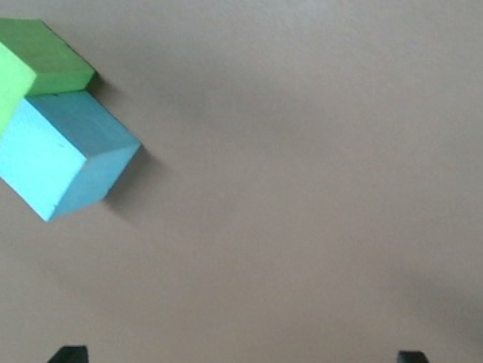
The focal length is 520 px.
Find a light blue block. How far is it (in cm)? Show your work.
Pixel: (61, 153)
Endpoints: (17, 106), (104, 193)
Span in the image = sqrt((104 - 17)**2 + (193 - 106)**2) = 123 px
Actual span ~ 8.5 cm
Distance from the camera = focal length * actual span / span in the image = 520 * 8.5 / 123 = 35.9 cm
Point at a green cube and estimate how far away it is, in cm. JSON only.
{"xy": [7, 60], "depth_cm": 33.0}
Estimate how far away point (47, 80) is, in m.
0.340
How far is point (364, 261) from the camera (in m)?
0.349
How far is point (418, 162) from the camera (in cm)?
32.4
